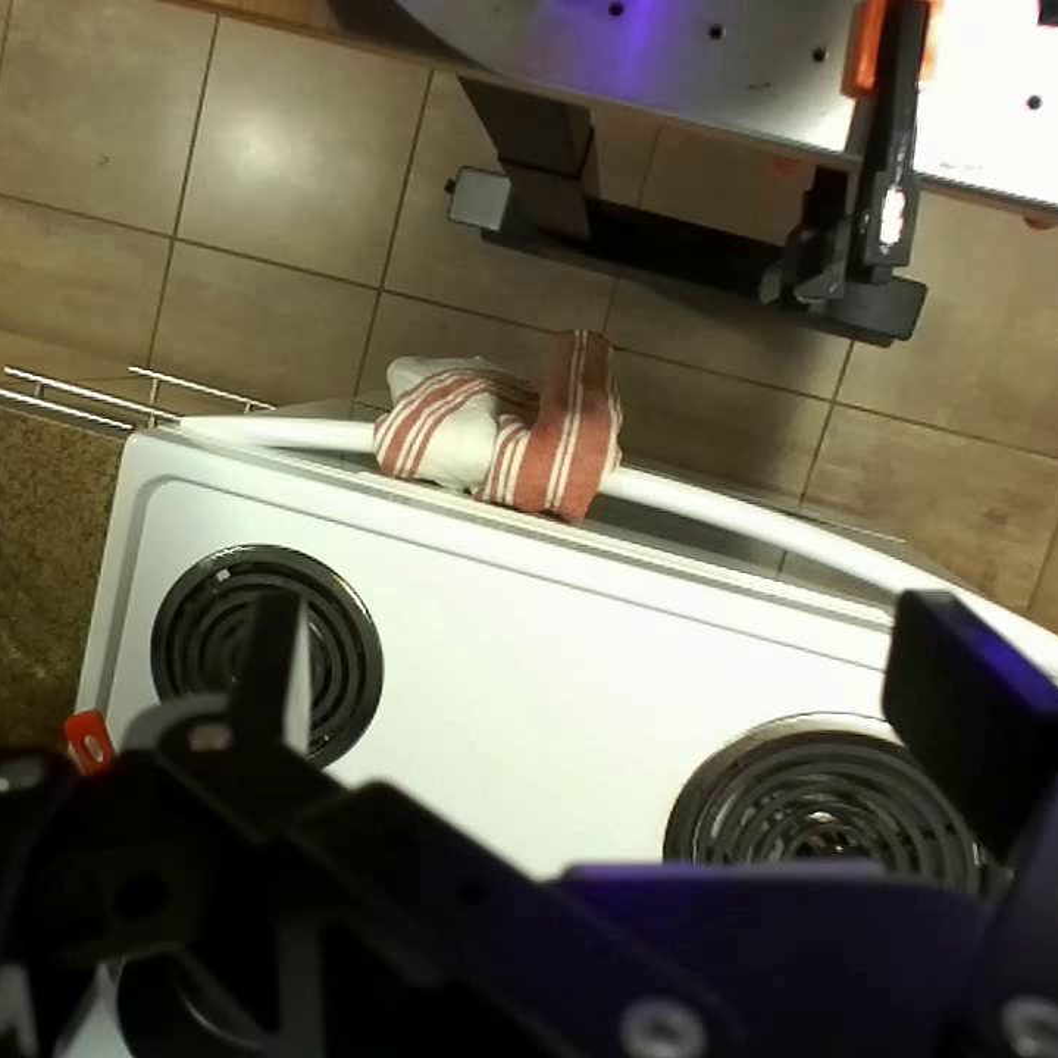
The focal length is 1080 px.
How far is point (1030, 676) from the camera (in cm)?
13.1
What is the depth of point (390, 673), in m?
0.824
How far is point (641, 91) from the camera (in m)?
0.427
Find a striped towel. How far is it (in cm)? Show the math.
Position in the image: (517, 445)
Endpoints: (375, 426), (619, 426)
Apparent size = 619 - 375 = 244 px
Actual size ≈ 19.4 cm
Distance from the camera = focal length × actual size / apparent size = 1080 × 19.4 / 244 = 85.9 cm
